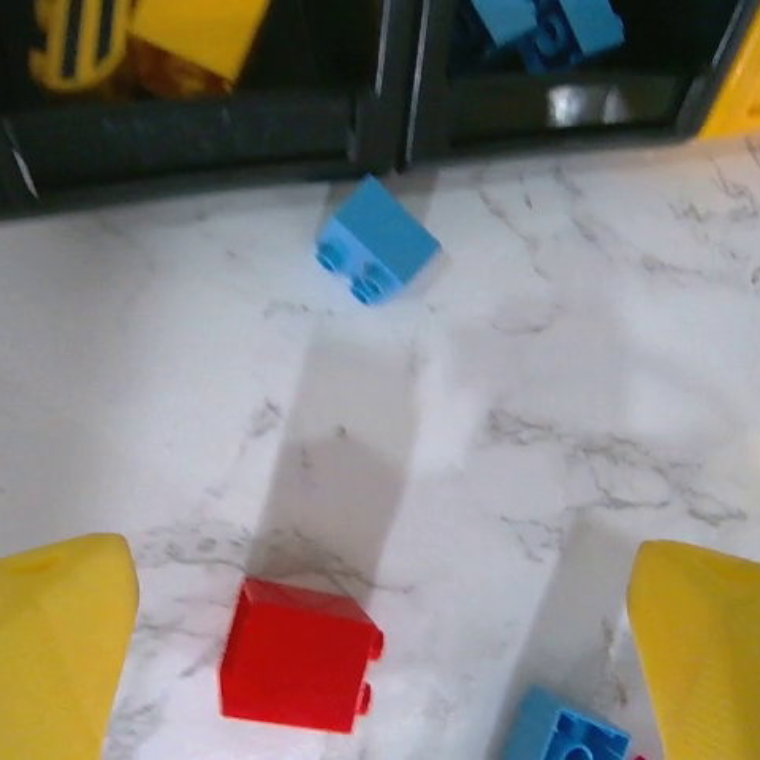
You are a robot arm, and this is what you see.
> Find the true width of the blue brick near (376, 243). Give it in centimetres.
3.2
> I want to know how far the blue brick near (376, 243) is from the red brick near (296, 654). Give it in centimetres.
12.2
